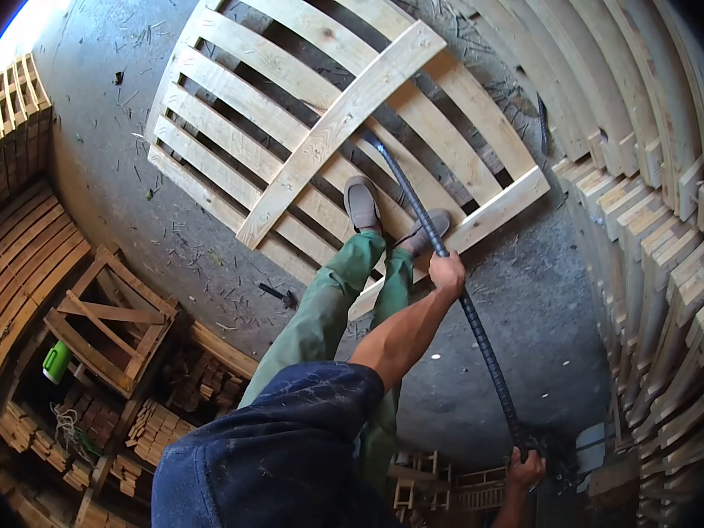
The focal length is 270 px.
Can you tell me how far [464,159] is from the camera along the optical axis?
28.11 inches

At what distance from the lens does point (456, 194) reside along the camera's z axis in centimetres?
81.2

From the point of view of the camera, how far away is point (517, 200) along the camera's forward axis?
2.468ft

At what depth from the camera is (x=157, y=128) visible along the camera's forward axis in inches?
29.88

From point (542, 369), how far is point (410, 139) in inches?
73.25

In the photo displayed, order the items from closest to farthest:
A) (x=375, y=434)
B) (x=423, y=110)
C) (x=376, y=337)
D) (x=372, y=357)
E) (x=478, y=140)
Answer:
(x=372, y=357)
(x=376, y=337)
(x=375, y=434)
(x=423, y=110)
(x=478, y=140)

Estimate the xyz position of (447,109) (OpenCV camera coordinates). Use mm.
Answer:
(308, -497, 730)

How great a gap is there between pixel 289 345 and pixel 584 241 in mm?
1143

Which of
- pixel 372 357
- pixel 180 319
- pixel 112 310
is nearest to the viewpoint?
pixel 372 357

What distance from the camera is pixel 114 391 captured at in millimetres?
1112

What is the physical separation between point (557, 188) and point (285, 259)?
1112mm

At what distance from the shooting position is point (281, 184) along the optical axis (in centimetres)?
84.4

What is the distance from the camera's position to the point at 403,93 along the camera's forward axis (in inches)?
25.03

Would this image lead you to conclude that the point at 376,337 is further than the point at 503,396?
No

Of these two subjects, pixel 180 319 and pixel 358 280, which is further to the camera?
pixel 180 319

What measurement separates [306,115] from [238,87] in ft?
0.825

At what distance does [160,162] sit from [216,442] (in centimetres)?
116.7

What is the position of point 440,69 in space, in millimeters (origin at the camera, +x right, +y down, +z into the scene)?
(247, -540, 578)

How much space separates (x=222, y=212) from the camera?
979mm

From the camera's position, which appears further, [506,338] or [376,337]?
[506,338]

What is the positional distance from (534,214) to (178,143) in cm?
137.9

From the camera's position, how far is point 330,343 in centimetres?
52.8

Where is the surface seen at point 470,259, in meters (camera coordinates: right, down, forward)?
(0.467, -0.018, 0.999)
